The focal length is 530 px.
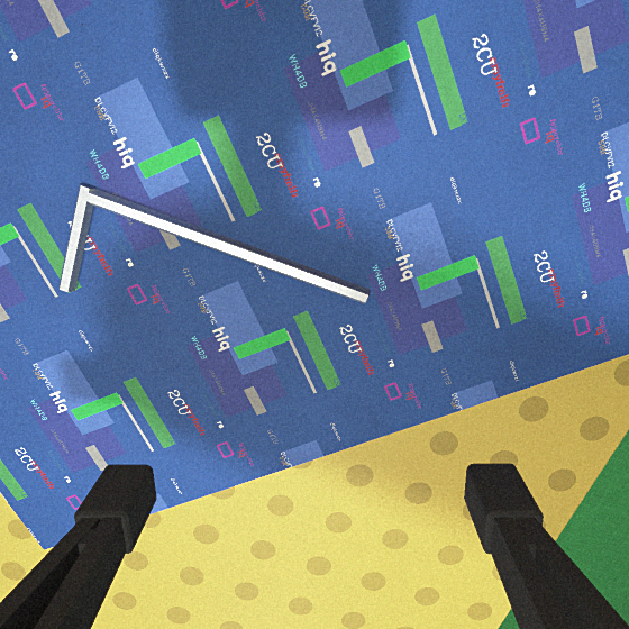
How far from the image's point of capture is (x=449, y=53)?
0.111 m

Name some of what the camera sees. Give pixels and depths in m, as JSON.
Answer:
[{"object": "book", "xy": [315, 170], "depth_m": 0.120}, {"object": "hex key", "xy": [190, 234], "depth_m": 0.123}]

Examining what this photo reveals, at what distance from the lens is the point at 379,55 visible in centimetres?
11.2

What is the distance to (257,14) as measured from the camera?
110mm

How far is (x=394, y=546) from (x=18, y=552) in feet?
0.429

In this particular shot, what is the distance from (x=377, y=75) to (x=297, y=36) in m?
0.019

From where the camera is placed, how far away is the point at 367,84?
0.373 feet

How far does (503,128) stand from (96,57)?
3.54 inches

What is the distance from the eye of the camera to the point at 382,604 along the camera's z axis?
18.8cm

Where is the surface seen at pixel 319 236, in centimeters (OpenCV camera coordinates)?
(0.1, -1.9, 12.6)

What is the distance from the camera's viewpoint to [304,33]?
0.111 m

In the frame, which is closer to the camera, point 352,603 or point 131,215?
point 131,215

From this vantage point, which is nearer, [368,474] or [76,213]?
[76,213]

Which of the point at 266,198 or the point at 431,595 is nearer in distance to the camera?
the point at 266,198

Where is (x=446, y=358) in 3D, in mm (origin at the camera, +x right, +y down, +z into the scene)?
(34, 11, 136)

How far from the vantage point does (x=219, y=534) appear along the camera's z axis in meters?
0.178

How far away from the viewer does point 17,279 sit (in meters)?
0.132

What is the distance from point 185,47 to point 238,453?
0.338ft
